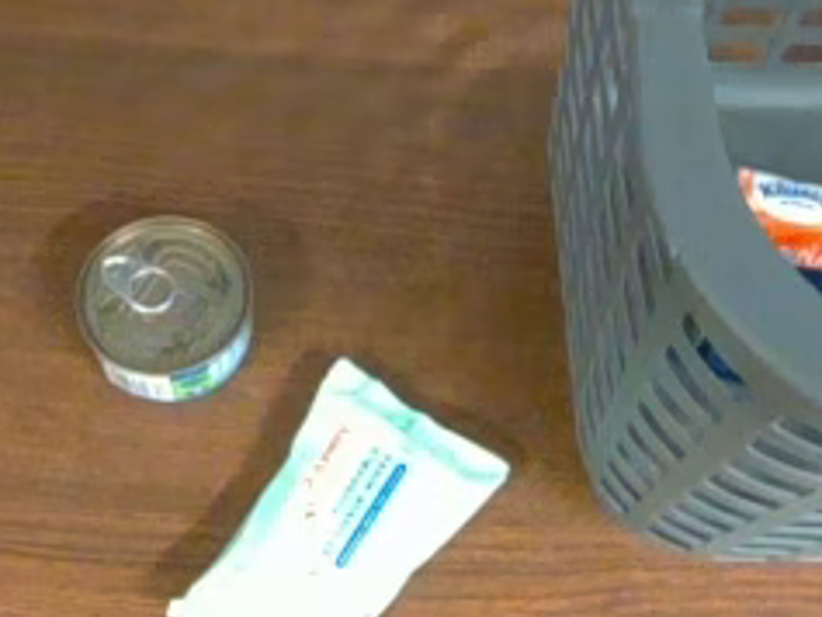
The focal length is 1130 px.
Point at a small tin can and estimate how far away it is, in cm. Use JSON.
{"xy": [164, 289], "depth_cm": 48.5}
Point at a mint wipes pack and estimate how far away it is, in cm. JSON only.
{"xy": [379, 487], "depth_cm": 44.9}
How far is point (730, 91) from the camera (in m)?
0.537
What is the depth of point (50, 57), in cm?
58.3
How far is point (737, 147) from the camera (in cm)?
53.1
